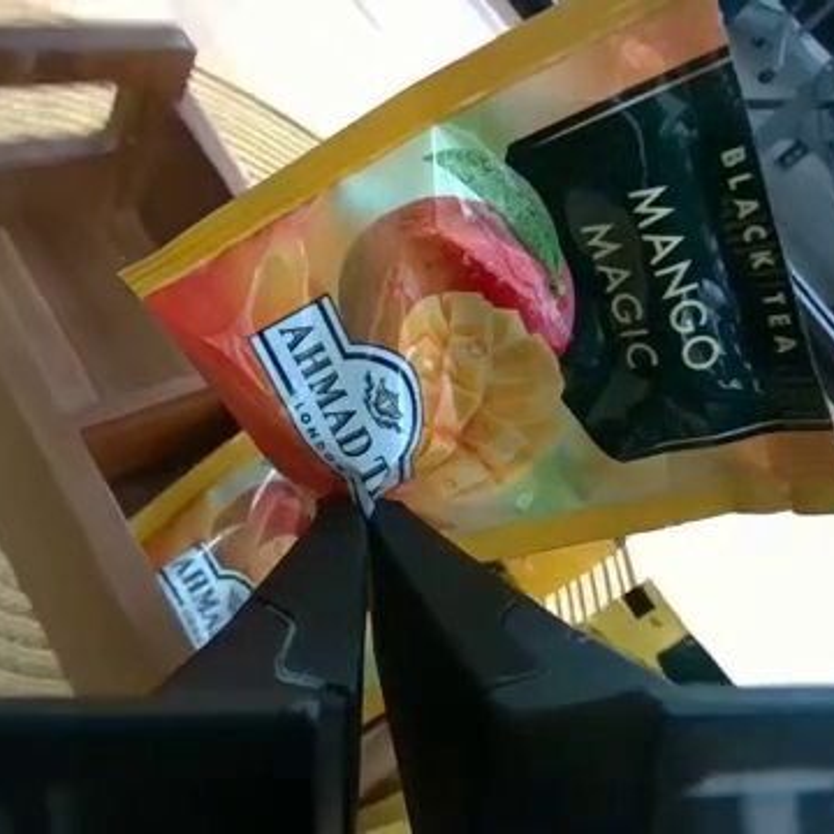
If a robot told to pick up whichever of the orange-and-yellow mango tea sachet at (478, 313) or the white logo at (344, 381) is on the right grabbed the wrong one, which did it grab?
Options: the orange-and-yellow mango tea sachet | the white logo
Answer: the white logo
If the orange-and-yellow mango tea sachet at (478, 313) were mistakenly moved to exactly where the white logo is, would it shift to the right or left?
Options: left | right
Answer: left
